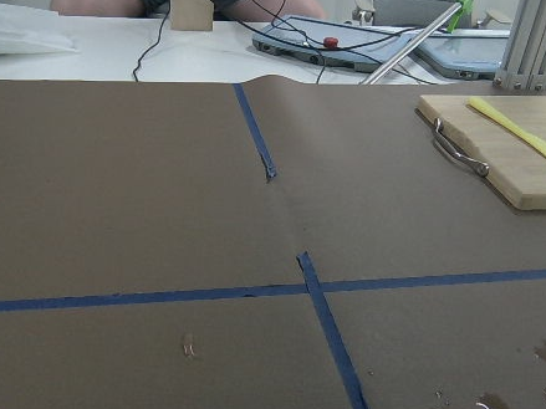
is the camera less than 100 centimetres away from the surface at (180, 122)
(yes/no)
Yes

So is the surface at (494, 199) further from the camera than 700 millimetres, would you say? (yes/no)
No

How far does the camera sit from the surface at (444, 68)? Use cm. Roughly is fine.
114 centimetres

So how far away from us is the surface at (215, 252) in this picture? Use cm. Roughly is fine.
43 centimetres

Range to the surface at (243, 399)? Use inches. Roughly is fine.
13 inches

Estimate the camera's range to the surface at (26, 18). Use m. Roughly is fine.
1.08 metres

